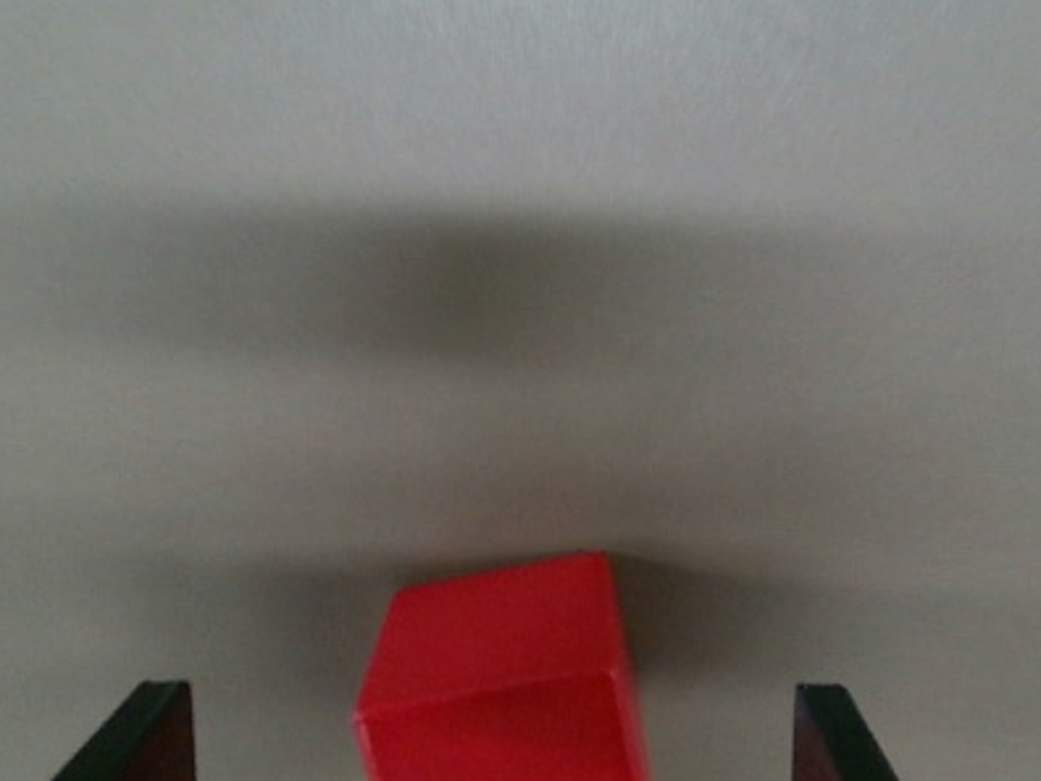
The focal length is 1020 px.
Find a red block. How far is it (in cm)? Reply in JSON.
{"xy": [495, 719], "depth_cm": 18.3}
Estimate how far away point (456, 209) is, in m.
0.209
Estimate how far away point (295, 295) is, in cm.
21.3
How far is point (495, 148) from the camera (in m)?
0.206
